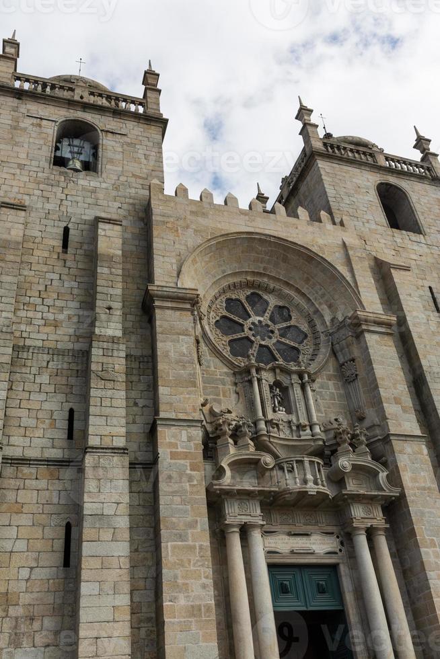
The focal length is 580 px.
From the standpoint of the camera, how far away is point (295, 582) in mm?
10328

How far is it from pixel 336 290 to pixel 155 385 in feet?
19.2

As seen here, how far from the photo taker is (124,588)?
8438mm

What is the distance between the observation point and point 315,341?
14.2m

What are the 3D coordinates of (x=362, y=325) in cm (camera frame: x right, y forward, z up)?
(334, 1356, 10)

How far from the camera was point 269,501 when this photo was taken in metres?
10.5

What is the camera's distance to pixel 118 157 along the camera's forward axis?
1579cm

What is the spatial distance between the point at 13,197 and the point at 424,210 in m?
12.4

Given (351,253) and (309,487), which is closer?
(309,487)

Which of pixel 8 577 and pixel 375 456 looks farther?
pixel 375 456

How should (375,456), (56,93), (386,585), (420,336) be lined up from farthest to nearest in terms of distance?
(56,93) → (420,336) → (375,456) → (386,585)

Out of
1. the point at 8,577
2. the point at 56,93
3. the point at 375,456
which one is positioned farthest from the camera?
the point at 56,93

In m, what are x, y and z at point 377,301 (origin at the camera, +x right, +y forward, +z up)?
(3.90, 14.32, 0.69)

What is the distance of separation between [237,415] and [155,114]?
10.0 m

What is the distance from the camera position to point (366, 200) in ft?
58.2

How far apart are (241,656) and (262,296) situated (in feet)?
27.2

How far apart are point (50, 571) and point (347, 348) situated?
8033 mm

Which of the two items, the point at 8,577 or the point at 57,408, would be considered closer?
the point at 8,577

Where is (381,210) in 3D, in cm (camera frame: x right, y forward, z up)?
(491, 1769, 364)

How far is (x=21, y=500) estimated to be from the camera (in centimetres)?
933

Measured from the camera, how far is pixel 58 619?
8.60m

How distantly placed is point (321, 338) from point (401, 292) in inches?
100

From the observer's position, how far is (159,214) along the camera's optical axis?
13.6m
